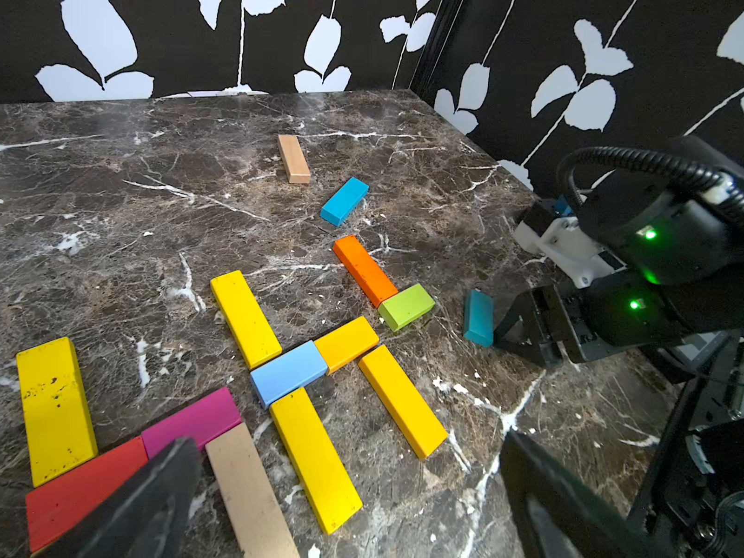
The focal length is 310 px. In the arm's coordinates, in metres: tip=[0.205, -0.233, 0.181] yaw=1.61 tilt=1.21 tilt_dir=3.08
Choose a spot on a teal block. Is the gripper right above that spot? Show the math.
Teal block: at (478, 317)
Where the gripper would land: (284, 514)
Gap right in the picture ≈ 0.200 m
Gap up in the picture ≈ 0.175 m
Picture right, in the arm's axes = (cos(yaw), sin(yaw)) = (cos(1.61), sin(1.61)) = (-0.039, 0.999)
Picture up, in the arm's axes = (-sin(yaw), cos(yaw)) = (-0.999, -0.039)
Move = gap right × picture right + gap up × picture up = 0.200 × (-0.039, 0.999) + 0.175 × (-0.999, -0.039) = (-0.183, 0.193) m
Target = tip + move = (0.205, -0.233) + (-0.183, 0.193) = (0.022, -0.040) m
Length of the move = √((-0.183)² + 0.193²) = 0.266 m
Lined up (within 0.02 m)? 0.266 ≥ 0.02, so no
